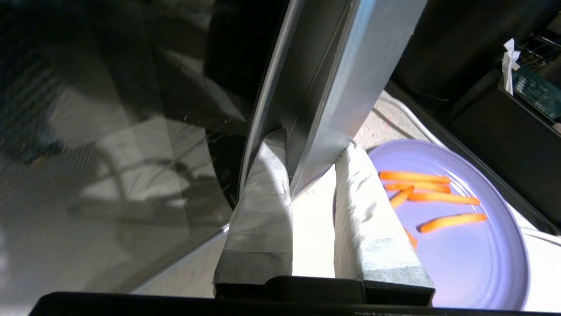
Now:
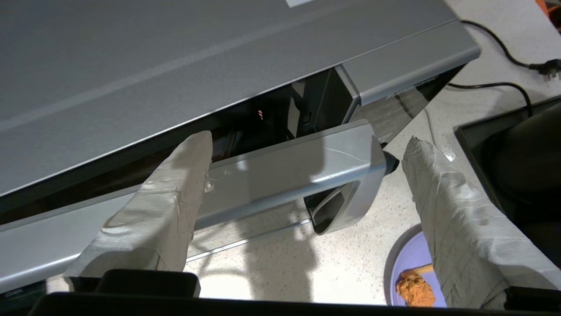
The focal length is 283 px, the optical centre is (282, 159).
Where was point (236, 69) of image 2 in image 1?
out of view
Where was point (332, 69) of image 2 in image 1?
out of view
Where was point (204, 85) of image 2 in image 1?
out of view
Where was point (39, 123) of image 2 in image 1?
out of view
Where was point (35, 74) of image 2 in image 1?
out of view
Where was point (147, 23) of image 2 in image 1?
out of view
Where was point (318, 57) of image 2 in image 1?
out of view
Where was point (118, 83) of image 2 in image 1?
out of view
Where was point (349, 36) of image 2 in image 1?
out of view
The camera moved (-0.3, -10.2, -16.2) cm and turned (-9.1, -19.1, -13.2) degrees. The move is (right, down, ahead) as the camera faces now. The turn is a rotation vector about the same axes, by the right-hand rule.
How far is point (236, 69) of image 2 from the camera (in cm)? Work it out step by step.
In image 1: out of view, so can't triangulate
Depth ≈ 16.3 cm
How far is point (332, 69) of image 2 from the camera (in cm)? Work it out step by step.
In image 1: out of view, so can't triangulate
Depth ≈ 16.4 cm
